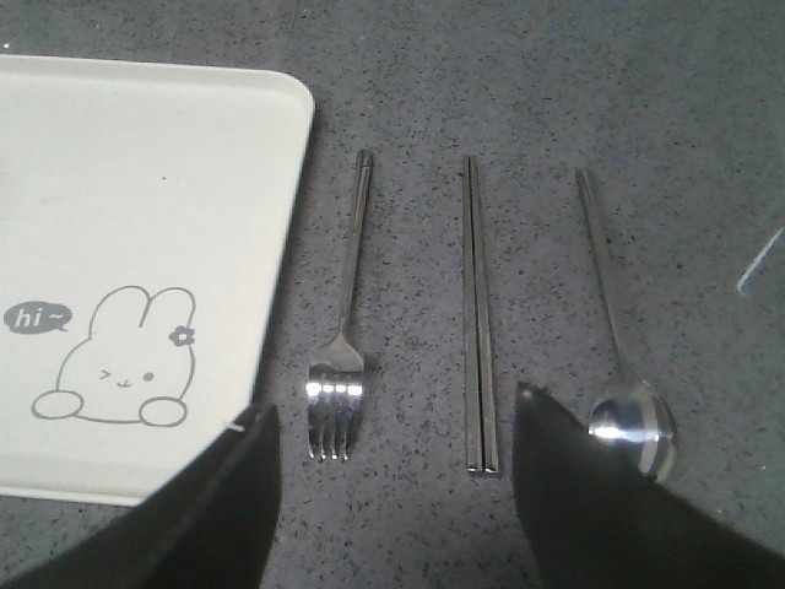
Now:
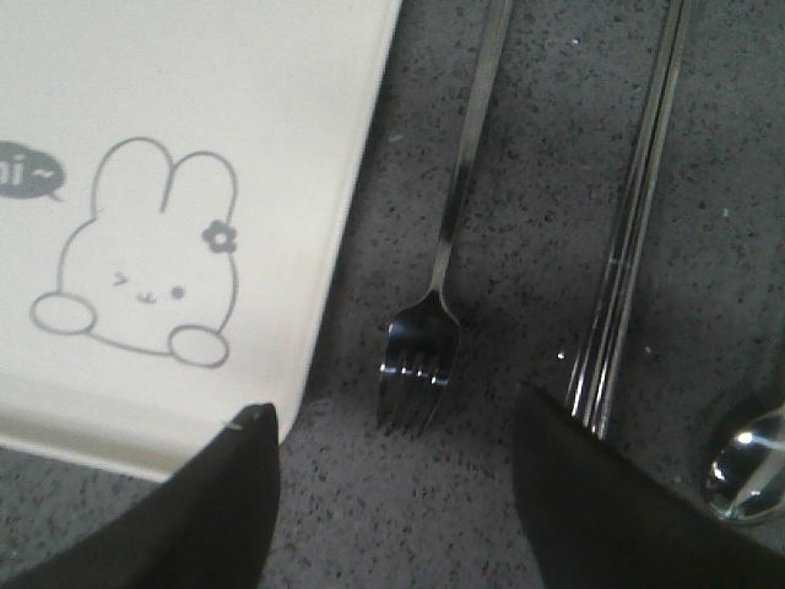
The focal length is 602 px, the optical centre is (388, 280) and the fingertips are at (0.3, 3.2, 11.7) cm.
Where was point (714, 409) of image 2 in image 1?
[580, 400]
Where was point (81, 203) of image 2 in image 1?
[81, 330]
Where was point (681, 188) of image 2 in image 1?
[503, 264]
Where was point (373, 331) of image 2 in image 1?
[302, 384]
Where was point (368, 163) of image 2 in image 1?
[287, 279]
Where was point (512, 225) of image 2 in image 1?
[394, 301]
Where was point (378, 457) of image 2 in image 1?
[315, 481]
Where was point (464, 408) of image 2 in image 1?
[382, 430]
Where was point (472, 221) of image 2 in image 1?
[365, 303]
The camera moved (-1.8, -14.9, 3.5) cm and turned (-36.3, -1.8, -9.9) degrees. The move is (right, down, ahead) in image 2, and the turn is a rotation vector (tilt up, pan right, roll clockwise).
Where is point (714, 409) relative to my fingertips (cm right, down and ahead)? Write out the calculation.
Same point in image 1: (580, 400)
Lens distortion: small
Without the rotation = (580, 400) rotated by (36.3, 1.8, 9.9) degrees = (625, 38)
Parallax in y = 38 - 409 = -371 px
Pixels from centre = 38 - 280 = -242 px
Depth = (focal length * move down - pixels from centre * move ahead) / parallax = (602 * (-14.9) - (-242) * 3.5) / (-371) = (-8969.8 - (-847)) / (-371) = -8122.8 / (-371) = 21.9 cm
Right of the camera ~ 11.7 cm
Down from the camera ~ 4.6 cm
Offset = (right, down, depth) - fingertips = (11.7, 4.6, 21.9) - (0.3, 3.2, 11.7) = (11.4, 1.4, 10.2) cm
If I closed now, would that point be between the fingertips? no
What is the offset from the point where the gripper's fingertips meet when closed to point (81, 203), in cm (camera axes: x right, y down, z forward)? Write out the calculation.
Same point in image 1: (81, 330)
Lens distortion: small
Without the rotation = (81, 330) rotated by (36.3, 1.8, 9.9) degrees = (79, -154)
Parallax in y = -154 - 203 = -357 px
Pixels from centre = -154 - 280 = -434 px
Depth = (focal length * move down - pixels from centre * move ahead) / parallax = (602 * (-14.9) - (-434) * 3.5) / (-357) = (-8969.8 - (-1519)) / (-357) = -7450.8 / (-357) = 20.9 cm
Right of the camera ~ -10.5 cm
Down from the camera ~ -2.7 cm
Offset = (right, down, depth) - fingertips = (-10.5, -2.7, 20.9) - (0.3, 3.2, 11.7) = (-10.8, -5.9, 9.2) cm
If I closed now, would that point be between the fingertips? no
